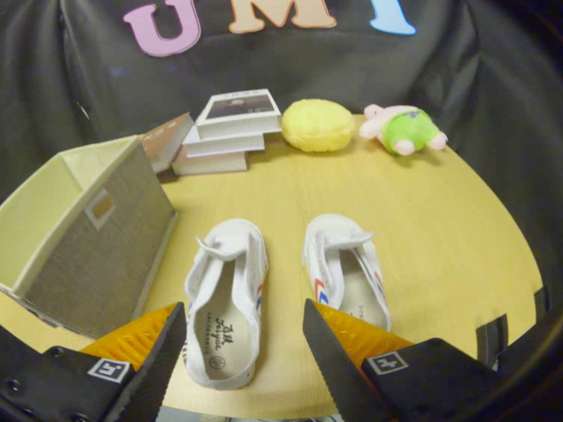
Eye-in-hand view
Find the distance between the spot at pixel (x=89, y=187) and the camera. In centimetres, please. Around 19 cm.
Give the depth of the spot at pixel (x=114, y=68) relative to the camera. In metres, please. About 0.65 m from the camera.
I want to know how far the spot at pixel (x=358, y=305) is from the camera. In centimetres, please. It's 24 cm away.
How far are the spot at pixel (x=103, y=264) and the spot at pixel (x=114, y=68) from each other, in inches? Just about 39 in.
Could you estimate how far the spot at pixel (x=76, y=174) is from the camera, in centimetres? Looks like 31 cm.
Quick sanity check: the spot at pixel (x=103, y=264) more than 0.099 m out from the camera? Yep
